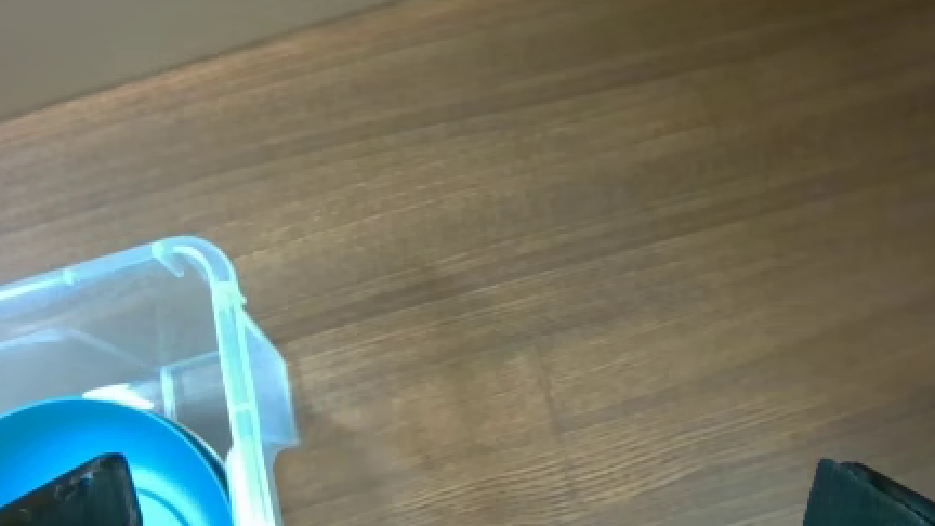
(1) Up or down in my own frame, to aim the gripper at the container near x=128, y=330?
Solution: down
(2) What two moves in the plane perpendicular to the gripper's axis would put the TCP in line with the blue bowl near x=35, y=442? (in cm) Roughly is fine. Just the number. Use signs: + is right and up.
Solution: [-24, -18]
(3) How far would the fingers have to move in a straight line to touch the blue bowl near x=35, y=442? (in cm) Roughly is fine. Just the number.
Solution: 37
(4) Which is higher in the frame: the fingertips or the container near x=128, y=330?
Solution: the container near x=128, y=330
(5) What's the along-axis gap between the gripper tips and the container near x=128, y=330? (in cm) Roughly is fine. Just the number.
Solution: 24
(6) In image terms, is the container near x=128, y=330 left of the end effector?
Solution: yes
